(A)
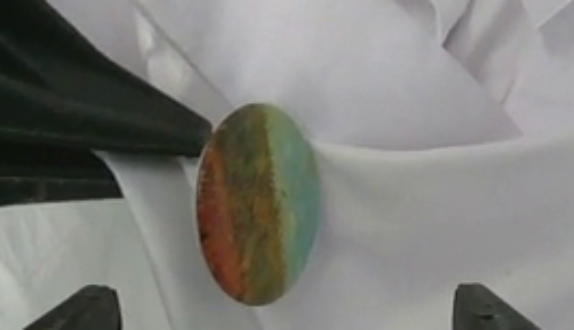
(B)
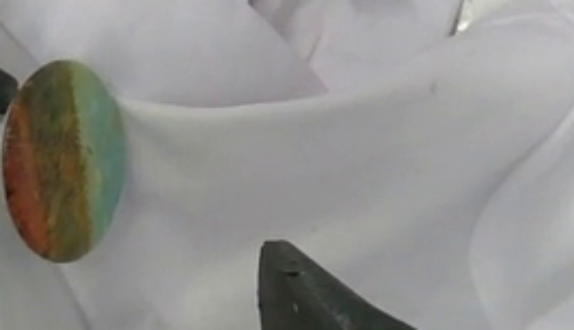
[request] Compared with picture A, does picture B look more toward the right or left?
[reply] Right
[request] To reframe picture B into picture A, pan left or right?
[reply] Left
